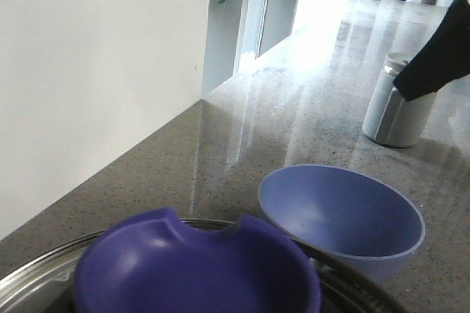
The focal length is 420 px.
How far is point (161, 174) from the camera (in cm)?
52.8
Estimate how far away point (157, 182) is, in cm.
51.2
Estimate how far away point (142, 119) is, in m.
0.59
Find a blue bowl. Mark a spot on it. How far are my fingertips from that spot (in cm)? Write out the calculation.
Where the fingertips would meet: at (193, 309), depth ≈ 11.6 cm
Blue bowl: at (200, 309), depth ≈ 10.9 cm
Forward = object depth - fingertip depth = 10.9 - 11.6 = -0.7 cm
Right of the fingertips ≈ 0.2 cm
Down from the fingertips ≈ -0.2 cm
Straight-line distance = sqrt(forward^2 + right^2 + down^2) = sqrt((-0.7)^2 + 0.2^2 + (-0.2)^2) = 0.8 cm
